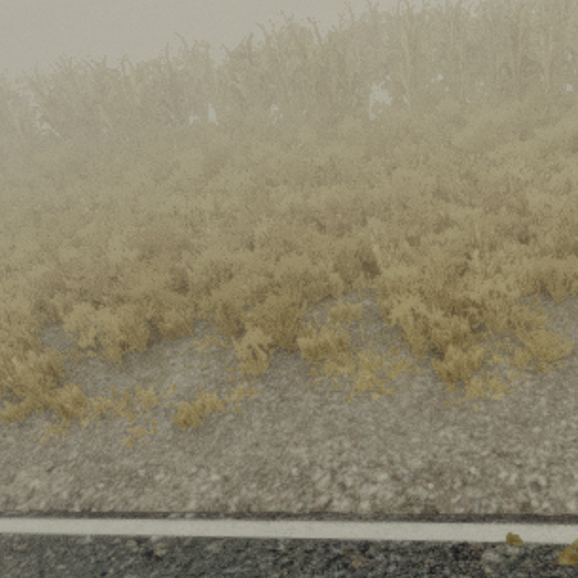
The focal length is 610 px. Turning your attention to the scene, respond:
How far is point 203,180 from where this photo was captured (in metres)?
12.7

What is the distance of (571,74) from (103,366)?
9.39m

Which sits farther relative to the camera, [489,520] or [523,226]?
[523,226]

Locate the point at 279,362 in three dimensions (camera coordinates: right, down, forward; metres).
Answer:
(-0.08, 0.83, 6.54)

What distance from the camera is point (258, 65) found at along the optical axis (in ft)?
51.1

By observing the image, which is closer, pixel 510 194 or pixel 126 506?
pixel 126 506

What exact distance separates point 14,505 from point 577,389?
518cm

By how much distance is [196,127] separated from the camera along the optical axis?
14.6m

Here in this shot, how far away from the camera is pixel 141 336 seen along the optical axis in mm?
7325

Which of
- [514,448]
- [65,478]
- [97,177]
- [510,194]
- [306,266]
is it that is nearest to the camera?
[514,448]

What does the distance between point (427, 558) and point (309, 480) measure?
1.37 m

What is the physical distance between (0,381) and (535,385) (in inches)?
238

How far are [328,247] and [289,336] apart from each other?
1858 mm

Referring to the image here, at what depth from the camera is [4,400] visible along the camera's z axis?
22.4 ft

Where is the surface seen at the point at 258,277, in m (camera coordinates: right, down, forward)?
(-0.36, -0.08, 8.08)

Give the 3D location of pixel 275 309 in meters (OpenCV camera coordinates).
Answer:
(-0.12, 0.26, 6.53)

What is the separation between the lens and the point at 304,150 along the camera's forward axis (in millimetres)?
11502

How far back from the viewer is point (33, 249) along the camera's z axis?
1071 centimetres

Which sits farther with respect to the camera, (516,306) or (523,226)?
(523,226)

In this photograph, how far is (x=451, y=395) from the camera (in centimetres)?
536

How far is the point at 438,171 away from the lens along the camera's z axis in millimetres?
9448

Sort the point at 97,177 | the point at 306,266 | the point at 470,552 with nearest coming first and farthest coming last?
the point at 470,552, the point at 306,266, the point at 97,177
